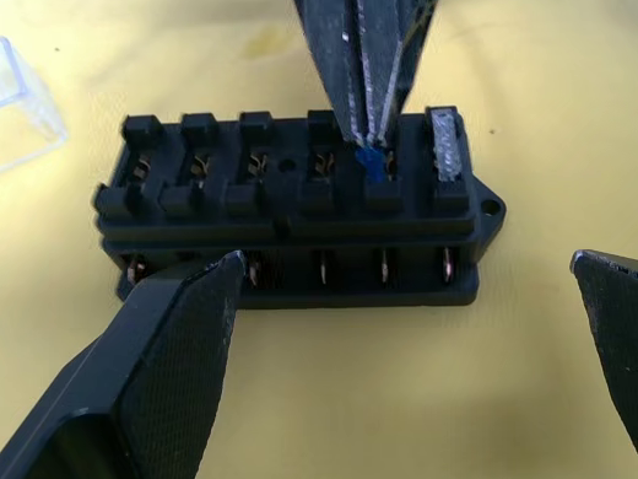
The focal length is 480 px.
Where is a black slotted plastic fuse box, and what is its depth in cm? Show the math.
Location: (204, 187)
Edges: (98, 215), (504, 205)
Span in pixels = sqrt((504 - 98)^2 + (215 - 205)^2) = 406 px
True span ≈ 9.6 cm
Depth = focal length * true span / span in pixels = 480 * 9.6 / 406 = 11.3 cm
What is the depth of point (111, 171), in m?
0.15
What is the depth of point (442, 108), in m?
0.11
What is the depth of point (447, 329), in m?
0.11
